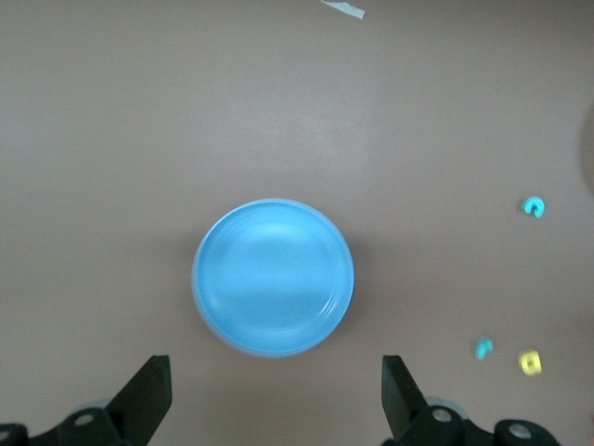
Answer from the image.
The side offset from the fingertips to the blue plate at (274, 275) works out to 2.3 centimetres left.
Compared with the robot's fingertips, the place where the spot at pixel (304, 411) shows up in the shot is lower.
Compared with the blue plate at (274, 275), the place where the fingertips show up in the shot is lower.
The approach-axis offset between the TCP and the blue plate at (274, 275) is 29.6 centimetres.
